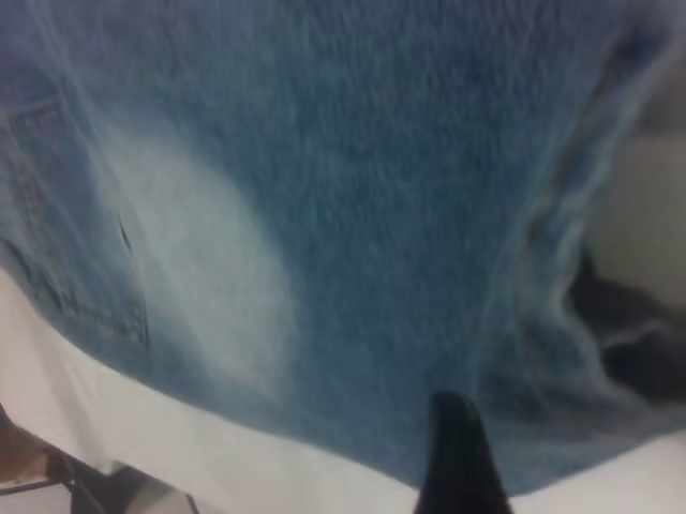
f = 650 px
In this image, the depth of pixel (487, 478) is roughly 9.3 cm.
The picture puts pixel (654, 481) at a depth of 13.6 cm.
